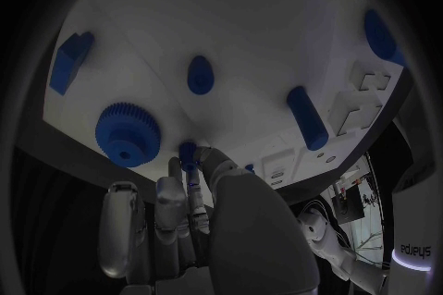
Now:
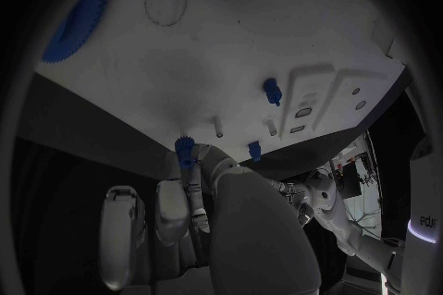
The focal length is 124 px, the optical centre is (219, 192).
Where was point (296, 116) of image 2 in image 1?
[272, 177]
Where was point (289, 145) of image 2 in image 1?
[276, 189]
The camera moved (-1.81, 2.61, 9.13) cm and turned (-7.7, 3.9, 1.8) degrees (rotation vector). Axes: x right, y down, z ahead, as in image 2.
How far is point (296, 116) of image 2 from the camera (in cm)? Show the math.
In image 1: (272, 177)
Lens distortion: too large to triangulate
Depth by eye ~ 13.5 cm
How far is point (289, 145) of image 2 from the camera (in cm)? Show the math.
In image 1: (276, 189)
Lens distortion: too large to triangulate
Depth by eye ~ 23.9 cm
